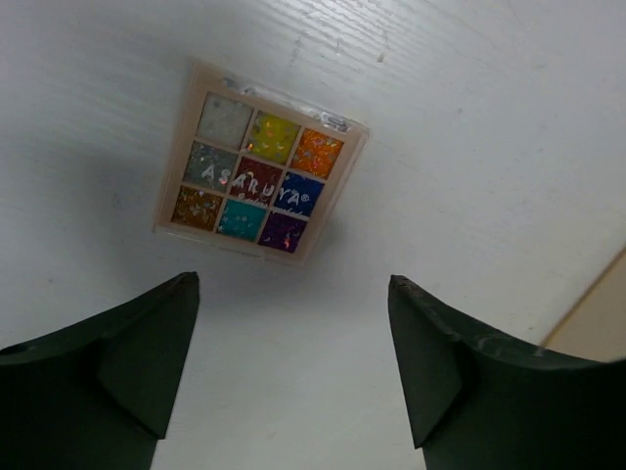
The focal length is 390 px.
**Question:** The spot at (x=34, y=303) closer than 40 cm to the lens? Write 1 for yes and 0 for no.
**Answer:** 1

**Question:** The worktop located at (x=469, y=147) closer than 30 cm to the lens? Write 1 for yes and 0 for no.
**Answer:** 1

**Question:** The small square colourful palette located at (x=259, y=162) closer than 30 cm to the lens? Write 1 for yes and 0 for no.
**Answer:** 1

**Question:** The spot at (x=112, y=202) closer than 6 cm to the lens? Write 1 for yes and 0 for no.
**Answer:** 0

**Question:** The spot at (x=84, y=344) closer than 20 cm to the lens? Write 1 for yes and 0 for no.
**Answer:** 1

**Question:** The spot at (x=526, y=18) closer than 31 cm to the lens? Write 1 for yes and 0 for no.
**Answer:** 1

